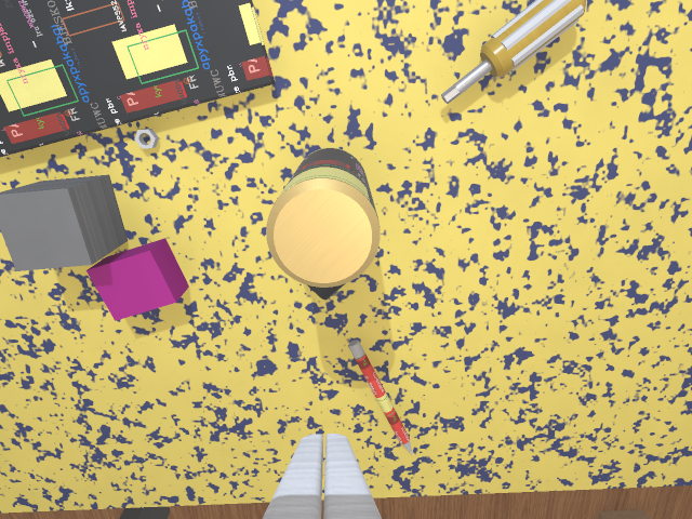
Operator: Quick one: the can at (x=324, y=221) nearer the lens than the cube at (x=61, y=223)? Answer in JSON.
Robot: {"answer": true}
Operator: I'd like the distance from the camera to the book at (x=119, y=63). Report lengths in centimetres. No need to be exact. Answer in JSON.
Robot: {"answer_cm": 28}
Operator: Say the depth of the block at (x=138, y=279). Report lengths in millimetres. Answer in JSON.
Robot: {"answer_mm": 317}
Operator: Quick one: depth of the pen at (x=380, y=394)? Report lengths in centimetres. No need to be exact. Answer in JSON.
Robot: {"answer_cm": 38}
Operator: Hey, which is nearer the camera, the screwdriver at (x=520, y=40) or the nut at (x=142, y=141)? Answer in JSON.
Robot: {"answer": "screwdriver"}
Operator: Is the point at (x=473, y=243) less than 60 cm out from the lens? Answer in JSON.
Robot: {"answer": true}
